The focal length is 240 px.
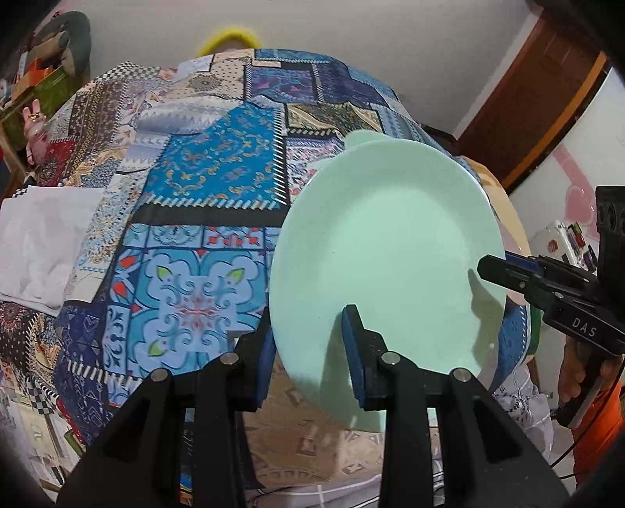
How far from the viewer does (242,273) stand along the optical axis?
0.219 m

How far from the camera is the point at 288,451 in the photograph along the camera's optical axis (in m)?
0.139

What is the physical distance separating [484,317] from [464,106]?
92.20 inches

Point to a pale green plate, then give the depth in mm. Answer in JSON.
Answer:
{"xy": [387, 250], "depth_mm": 138}

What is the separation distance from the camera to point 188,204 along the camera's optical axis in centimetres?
24.0

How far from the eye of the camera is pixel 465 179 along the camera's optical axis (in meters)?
0.142

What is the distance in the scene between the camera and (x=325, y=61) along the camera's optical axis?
569mm

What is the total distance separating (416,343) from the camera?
0.447 feet

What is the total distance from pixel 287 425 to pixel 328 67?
2.630 ft

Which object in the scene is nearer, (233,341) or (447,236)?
(447,236)

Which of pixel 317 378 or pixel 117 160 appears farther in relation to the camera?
pixel 117 160

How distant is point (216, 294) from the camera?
0.661 feet

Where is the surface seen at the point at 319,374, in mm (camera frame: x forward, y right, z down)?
(104, 3, 58)

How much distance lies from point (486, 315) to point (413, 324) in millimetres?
73

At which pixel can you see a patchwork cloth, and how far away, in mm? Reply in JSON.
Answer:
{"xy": [203, 188], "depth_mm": 258}

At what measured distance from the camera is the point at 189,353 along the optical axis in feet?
0.545

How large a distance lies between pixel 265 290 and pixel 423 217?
0.148 metres

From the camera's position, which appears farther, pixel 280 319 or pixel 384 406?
pixel 280 319

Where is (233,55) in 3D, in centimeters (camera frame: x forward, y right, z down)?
(50.8, -23.7, -58.9)
